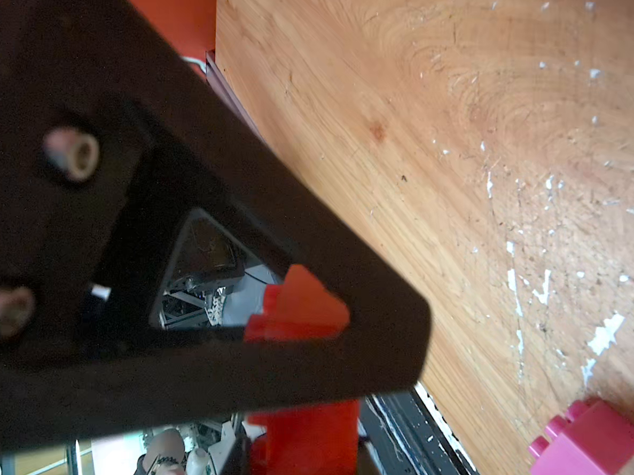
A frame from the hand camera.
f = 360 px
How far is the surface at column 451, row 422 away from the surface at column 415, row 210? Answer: 0.138 m.
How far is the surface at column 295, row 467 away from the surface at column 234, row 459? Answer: 0.016 m.
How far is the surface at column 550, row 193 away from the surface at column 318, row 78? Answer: 0.204 m.
